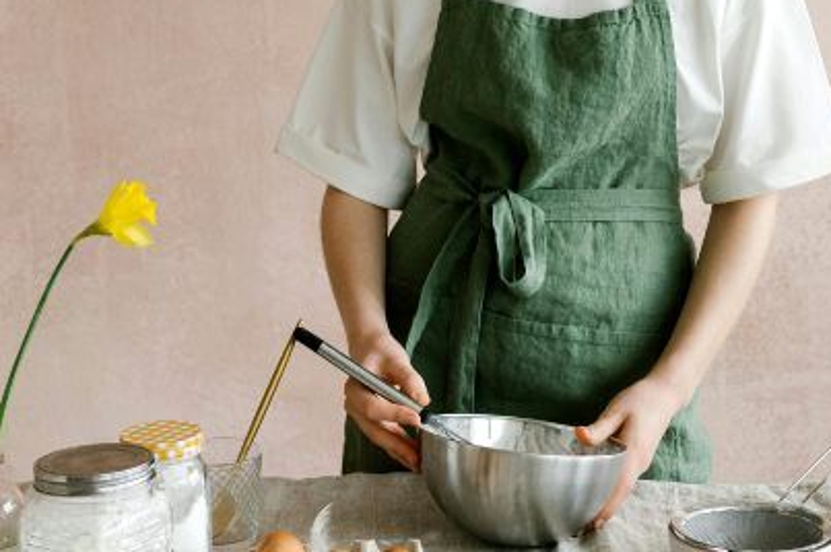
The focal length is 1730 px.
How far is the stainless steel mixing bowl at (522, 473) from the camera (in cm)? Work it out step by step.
Edge pixels: (420, 460), (620, 480)
Physical span ≈ 14.6 cm
Apparent span = sqrt((620 - 420)^2 + (480 - 460)^2) = 201 px
Distance = focal length * physical span / apparent span = 1730 * 14.6 / 201 = 125.7 cm
